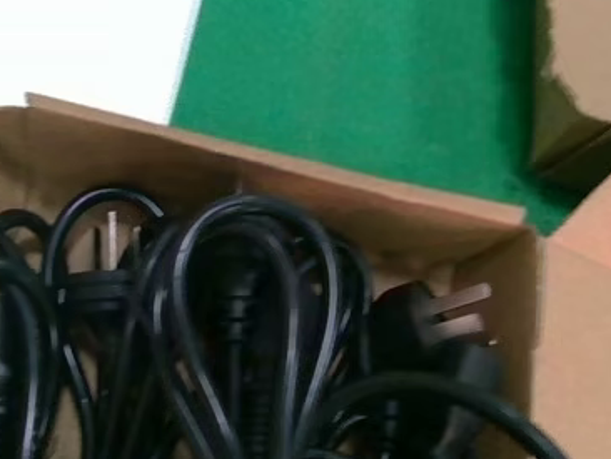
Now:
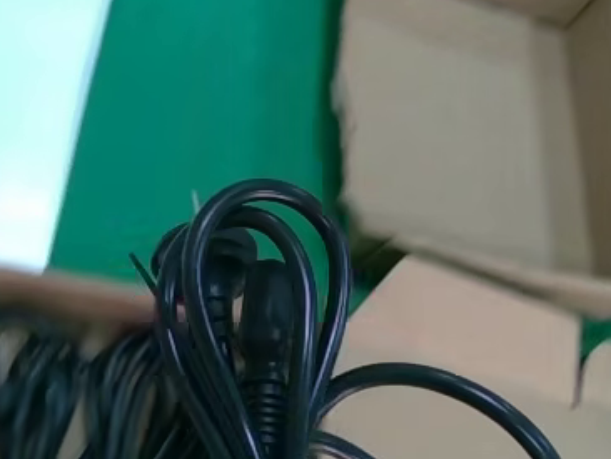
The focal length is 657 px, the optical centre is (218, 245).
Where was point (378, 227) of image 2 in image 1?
[597, 110]
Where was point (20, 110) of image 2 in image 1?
out of view
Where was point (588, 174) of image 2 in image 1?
out of view
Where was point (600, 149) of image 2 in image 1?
out of view
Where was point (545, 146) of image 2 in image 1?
out of view
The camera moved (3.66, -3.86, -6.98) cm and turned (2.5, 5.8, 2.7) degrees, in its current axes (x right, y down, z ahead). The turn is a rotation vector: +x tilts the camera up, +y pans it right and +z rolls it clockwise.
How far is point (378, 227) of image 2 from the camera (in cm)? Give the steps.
In image 1: (597, 110)
Lens distortion: small
With the camera's turn undone = (597, 110) rotated by (-2.5, -5.8, -2.7) degrees = (505, 130)
Disparity in x = 505 - 378 = 127 px
Pixels from centre = 505 - 218 = 287 px
Depth = (focal length * move right - pixels from centre * move ahead) / disparity = (657 * 3.66 - 287 * (-6.98)) / 127 = (2404.62 - (-2003.26)) / 127 = 4407.88 / 127 = 34.7 cm
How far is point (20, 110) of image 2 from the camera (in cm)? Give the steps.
In image 1: out of view, so can't triangulate
Depth ~ 37.1 cm
